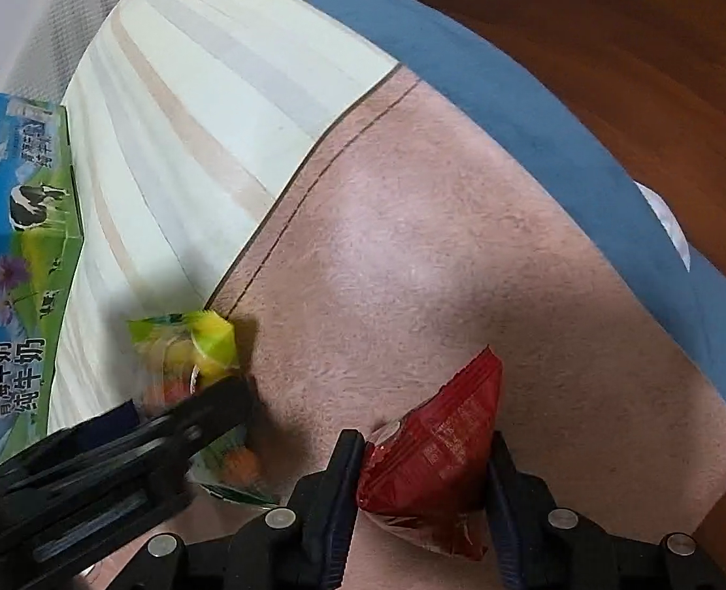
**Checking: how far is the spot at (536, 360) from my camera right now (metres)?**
I'd estimate 0.120 metres.

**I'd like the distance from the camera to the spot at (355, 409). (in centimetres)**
It's roughly 14.1 centimetres from the lens.

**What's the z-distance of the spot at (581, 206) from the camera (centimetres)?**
Roughly 11.6 centimetres from the viewpoint.

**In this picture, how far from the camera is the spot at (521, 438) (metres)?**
That's 0.120 metres.

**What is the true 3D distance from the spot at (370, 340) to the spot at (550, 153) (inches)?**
Around 3.5 inches.

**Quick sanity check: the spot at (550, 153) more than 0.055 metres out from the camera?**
Yep

